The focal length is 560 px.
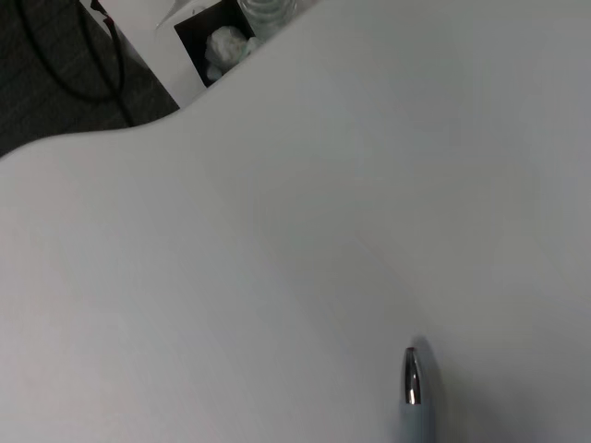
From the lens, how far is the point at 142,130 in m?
0.187

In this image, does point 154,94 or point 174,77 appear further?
point 154,94

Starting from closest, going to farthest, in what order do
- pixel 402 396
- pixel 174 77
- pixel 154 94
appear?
1. pixel 402 396
2. pixel 174 77
3. pixel 154 94

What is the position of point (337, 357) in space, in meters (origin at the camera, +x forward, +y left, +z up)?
(0.185, -0.012, -0.045)

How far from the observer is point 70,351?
0.189m

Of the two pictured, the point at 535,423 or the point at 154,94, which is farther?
the point at 154,94

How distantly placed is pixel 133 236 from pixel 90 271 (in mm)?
18

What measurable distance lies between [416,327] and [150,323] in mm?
88

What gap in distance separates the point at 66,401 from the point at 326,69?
0.140m

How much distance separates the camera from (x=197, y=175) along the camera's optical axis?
0.186 metres

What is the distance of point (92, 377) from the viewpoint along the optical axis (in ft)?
0.618

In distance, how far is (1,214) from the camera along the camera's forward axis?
0.188 meters

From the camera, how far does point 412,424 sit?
173mm

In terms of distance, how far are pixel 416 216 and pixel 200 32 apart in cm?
49.5

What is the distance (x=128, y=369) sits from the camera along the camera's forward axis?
0.188m

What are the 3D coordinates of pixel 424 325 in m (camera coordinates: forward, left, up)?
(0.184, -0.040, -0.034)

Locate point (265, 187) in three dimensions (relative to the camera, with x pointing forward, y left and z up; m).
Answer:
(0.185, 0.012, 0.012)

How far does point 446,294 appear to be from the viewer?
0.601 ft

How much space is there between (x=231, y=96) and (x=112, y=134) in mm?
41

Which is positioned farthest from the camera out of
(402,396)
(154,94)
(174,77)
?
(154,94)

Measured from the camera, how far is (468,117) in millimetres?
182

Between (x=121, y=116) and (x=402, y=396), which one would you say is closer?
(x=402, y=396)

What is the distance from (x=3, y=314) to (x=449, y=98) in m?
0.164
